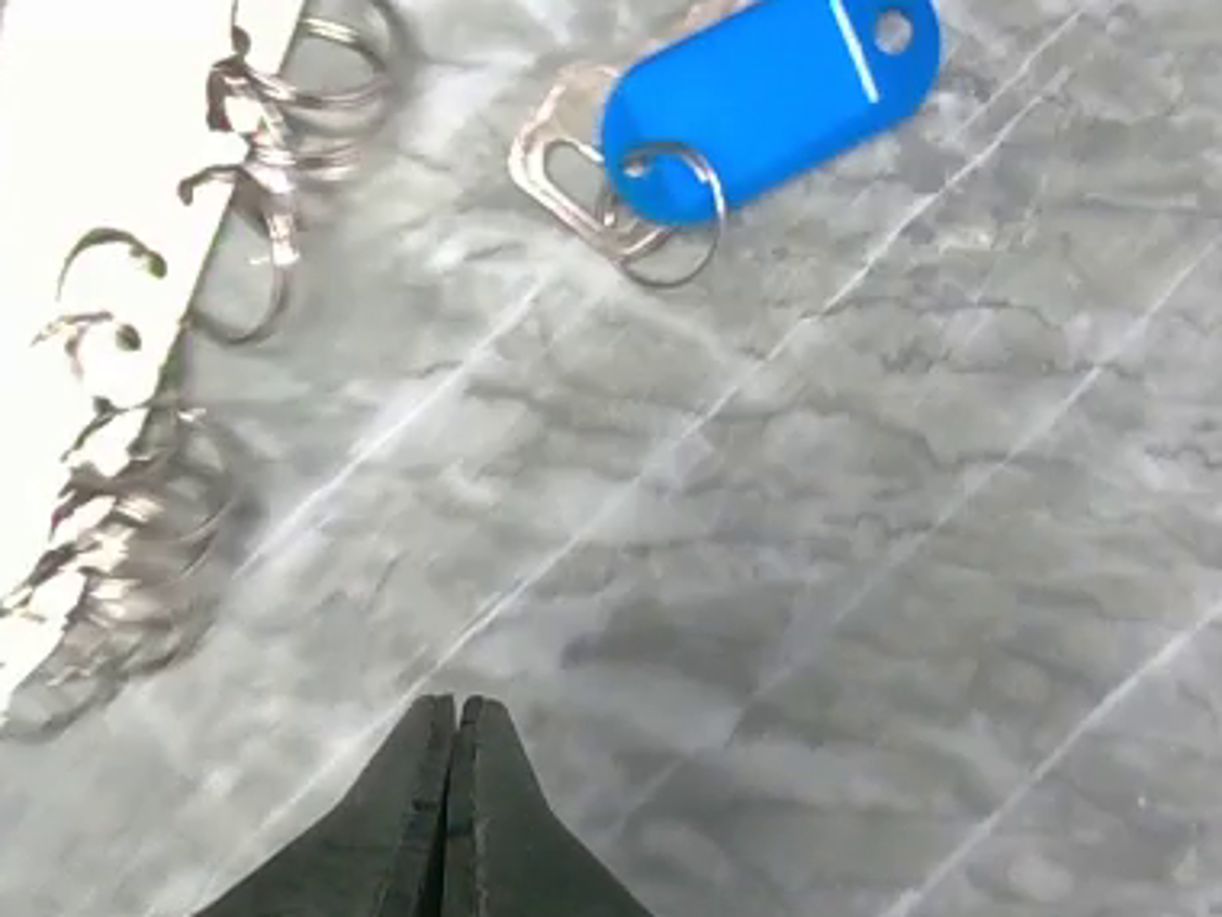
Tell me if the tiny blue-headed key at (821, 65) is wider than 5cm. Return a boolean. Answer: false
Estimate the distance between the camera and the tiny blue-headed key at (821, 65). Answer in cm. Just the number. Answer: 16.4
